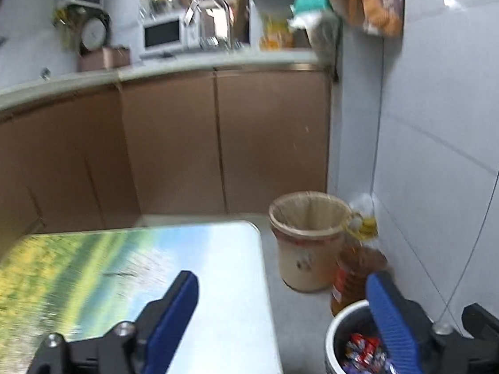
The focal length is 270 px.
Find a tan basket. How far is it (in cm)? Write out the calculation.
Location: (305, 220)
Endpoints: (290, 286), (315, 192)
Size in the image = sqrt((315 - 290)^2 + (286 - 192)^2) = 97 px
Actual size: about 35.5 cm
Depth = focal length * actual size / size in the image = 270 * 35.5 / 97 = 98.8 cm
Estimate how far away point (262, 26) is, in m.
1.300
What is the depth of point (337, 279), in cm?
76.4
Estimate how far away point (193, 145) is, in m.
1.090
